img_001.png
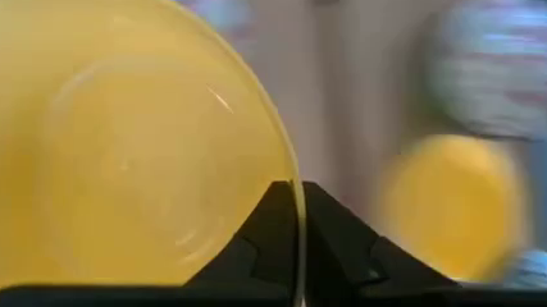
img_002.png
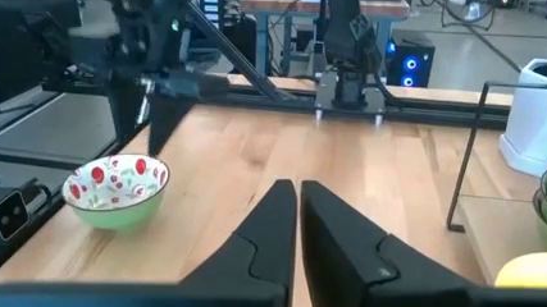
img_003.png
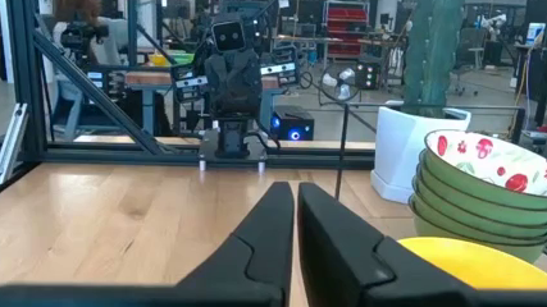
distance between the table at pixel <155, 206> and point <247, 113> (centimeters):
23.4
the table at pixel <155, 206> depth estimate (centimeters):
60.2
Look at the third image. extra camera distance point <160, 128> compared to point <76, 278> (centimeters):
180.0
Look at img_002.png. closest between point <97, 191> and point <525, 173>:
point <97, 191>
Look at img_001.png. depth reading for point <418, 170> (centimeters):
38.9
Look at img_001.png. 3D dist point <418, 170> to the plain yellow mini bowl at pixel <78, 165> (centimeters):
31.6
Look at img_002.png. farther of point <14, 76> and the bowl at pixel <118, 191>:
point <14, 76>
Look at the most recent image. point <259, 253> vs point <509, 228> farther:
point <509, 228>
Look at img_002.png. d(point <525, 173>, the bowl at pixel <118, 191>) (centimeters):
57.5
